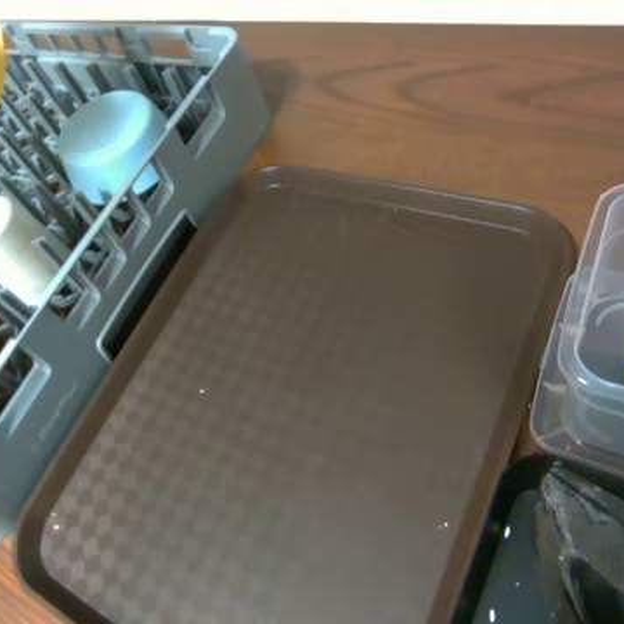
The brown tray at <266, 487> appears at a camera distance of 38.8 centimetres.
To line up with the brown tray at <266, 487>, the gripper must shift right.
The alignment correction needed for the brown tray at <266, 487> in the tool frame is 1.1 centimetres to the right and 20.2 centimetres down.
